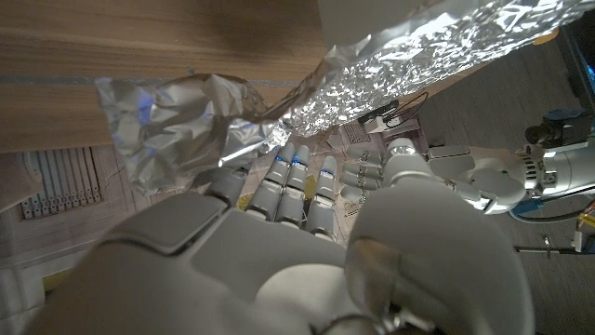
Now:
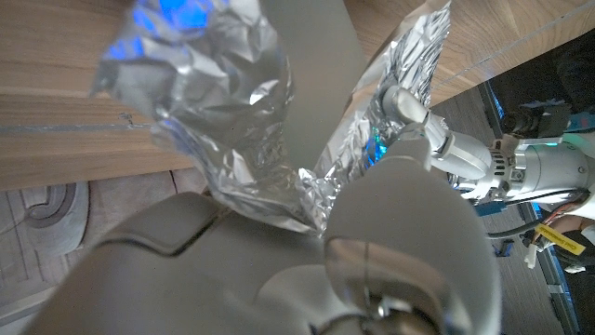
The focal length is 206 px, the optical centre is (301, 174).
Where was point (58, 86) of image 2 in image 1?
[146, 36]
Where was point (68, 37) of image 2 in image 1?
out of view
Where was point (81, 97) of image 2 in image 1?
[160, 47]
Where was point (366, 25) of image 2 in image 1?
out of view
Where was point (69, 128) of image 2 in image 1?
[152, 81]
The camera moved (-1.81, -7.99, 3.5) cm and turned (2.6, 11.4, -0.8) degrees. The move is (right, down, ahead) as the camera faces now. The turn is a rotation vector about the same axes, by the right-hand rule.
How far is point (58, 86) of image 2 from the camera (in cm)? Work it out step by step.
In image 1: (146, 36)
Lens distortion: small, but non-square pixels can throw off triangulation
Depth by eye ≈ 19.7 cm
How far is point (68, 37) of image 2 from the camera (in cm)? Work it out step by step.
In image 1: out of view, so can't triangulate
Depth by eye ≈ 15.8 cm
